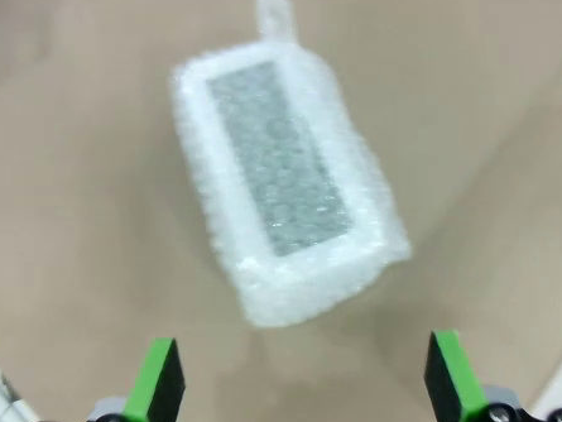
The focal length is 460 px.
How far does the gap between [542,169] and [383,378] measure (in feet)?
0.585

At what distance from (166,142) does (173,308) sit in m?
0.109

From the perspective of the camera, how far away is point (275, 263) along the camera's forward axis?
211mm

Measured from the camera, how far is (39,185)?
298 mm

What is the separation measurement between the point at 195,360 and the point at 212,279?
5.2 cm

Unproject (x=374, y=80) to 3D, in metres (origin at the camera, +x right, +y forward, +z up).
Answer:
(0.063, 0.300, 0.089)

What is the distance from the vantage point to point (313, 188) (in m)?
0.223

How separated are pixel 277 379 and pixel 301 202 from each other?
119 mm

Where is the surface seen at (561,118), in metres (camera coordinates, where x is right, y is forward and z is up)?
(0.205, 0.290, 0.069)

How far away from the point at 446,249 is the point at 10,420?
46.1 centimetres

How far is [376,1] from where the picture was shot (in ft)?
1.018

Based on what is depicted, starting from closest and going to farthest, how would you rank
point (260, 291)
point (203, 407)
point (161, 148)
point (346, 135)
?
point (260, 291) < point (346, 135) < point (203, 407) < point (161, 148)

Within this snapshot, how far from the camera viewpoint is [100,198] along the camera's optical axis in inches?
11.58

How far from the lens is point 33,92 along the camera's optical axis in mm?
310

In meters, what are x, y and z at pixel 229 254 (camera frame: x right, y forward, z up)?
(-0.025, 0.218, -0.021)

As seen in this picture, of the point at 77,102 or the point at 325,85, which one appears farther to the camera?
the point at 77,102

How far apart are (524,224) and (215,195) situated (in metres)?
0.202

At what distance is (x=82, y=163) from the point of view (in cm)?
29.9

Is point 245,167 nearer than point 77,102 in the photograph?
Yes

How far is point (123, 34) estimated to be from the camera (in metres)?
0.314

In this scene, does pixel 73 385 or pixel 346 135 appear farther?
pixel 73 385

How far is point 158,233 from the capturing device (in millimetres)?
289

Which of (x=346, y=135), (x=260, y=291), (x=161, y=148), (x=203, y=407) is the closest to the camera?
(x=260, y=291)
